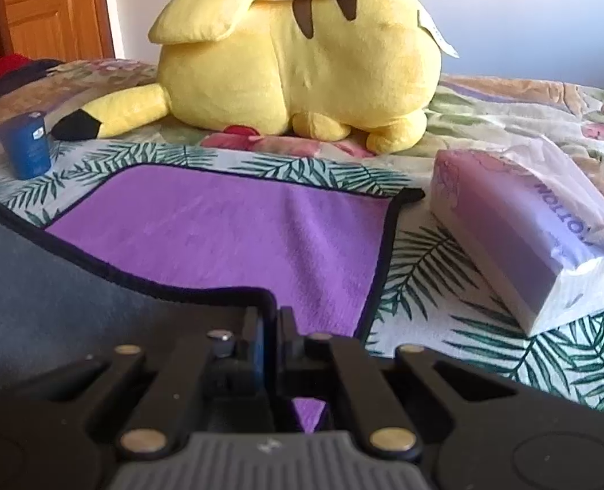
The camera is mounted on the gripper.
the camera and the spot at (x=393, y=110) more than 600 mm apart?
nope
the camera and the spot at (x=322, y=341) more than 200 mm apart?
nope
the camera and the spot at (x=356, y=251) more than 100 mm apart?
yep
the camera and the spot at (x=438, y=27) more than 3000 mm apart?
nope
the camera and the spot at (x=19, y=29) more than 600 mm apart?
yep
